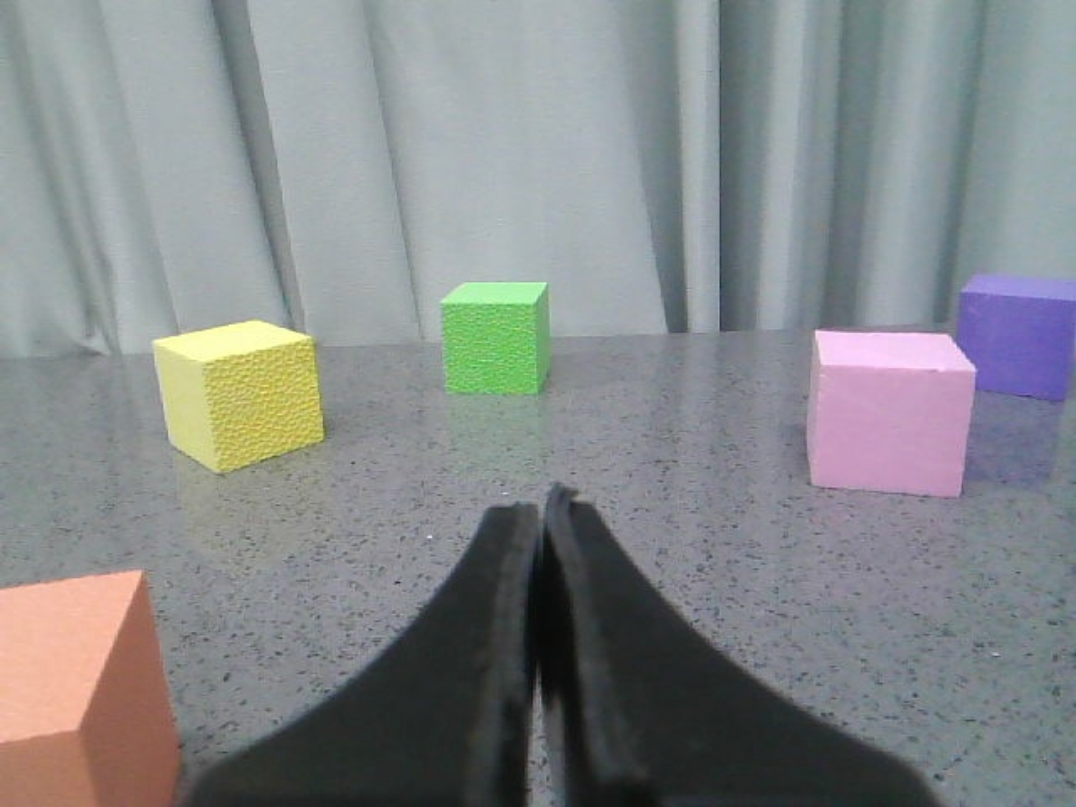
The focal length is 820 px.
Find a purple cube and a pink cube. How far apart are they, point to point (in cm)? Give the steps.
Purple cube: at (1017, 320), depth ~ 48.0 cm
Pink cube: at (891, 394), depth ~ 36.1 cm
Difference in the image plane ~ 12.9 cm
Depth difference = 48.0 - 36.1 = 11.9 cm
Straight-line distance = sqrt(difference in the image plane**2 + depth difference**2) = sqrt(12.9**2 + 11.9**2) = 17.6 cm
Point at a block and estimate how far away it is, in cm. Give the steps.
Pixel: (241, 394)
Opposite edges: (165, 409), (319, 381)
Span in pixels = sqrt((319 - 165)**2 + (409 - 381)**2) = 157 px
Real span ~ 8.4 cm
Depth = focal length * real span / span in pixels = 820 * 8.4 / 157 = 43.9 cm
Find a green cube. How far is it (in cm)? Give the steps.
Pixel: (495, 323)
Opposite edges: (495, 283), (495, 392)
Span in pixels = 392 - 283 = 109 px
Real span ~ 7.3 cm
Depth = focal length * real span / span in pixels = 820 * 7.3 / 109 = 54.9 cm
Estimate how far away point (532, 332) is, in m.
0.507
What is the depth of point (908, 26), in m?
0.605
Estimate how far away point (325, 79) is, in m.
0.595
